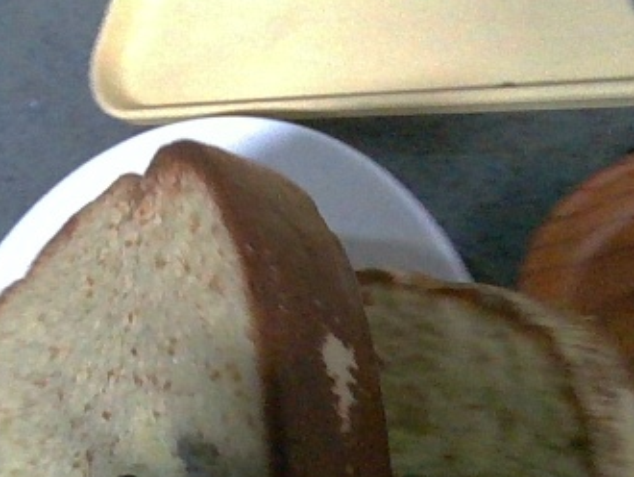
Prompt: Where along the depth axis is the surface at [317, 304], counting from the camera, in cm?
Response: 10.0 centimeters.

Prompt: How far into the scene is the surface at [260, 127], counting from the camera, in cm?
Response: Maybe 21.4 centimeters.

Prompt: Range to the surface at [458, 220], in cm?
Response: The depth is 19.8 centimeters.

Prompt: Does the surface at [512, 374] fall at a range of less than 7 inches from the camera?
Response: yes

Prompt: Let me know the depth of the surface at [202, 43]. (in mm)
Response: Looks like 276 millimeters.

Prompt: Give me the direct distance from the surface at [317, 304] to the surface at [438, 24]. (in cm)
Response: Close to 14.3 centimeters.

